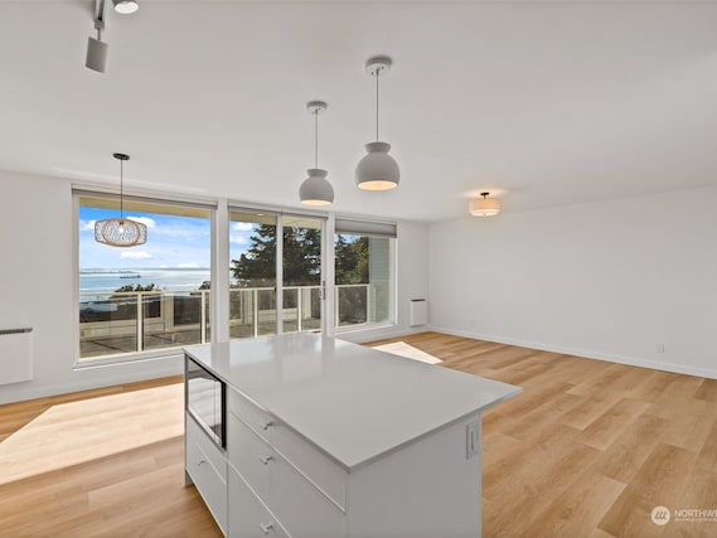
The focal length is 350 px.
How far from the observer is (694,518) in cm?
199

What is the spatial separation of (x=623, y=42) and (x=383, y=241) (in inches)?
208

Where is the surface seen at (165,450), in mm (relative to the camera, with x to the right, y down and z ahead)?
(-1431, 1344, 2526)

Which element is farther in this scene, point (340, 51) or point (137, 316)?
point (137, 316)

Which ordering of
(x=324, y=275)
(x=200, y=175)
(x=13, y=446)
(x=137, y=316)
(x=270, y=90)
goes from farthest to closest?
(x=324, y=275) → (x=137, y=316) → (x=200, y=175) → (x=13, y=446) → (x=270, y=90)

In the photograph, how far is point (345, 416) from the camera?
1.19m

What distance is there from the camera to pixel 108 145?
2648mm

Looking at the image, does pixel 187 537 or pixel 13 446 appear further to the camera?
pixel 13 446

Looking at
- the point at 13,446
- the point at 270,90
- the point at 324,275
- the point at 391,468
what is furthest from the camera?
the point at 324,275

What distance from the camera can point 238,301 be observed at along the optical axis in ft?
16.0

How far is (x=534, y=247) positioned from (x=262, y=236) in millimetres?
4321

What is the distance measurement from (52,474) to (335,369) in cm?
212

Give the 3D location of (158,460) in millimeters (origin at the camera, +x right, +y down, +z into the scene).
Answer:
(-1412, 1347, 2396)

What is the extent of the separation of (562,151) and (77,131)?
3738mm

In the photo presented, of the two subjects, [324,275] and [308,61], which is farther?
[324,275]

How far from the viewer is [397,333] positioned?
677cm

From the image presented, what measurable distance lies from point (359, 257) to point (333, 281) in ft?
2.78

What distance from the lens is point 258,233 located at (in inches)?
199

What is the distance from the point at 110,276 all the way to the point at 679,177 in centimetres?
647

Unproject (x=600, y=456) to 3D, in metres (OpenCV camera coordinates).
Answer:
(1.70, 1.33, 2.57)

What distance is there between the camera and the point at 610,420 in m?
3.16

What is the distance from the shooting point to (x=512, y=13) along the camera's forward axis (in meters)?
1.40

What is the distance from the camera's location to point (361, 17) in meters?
1.39
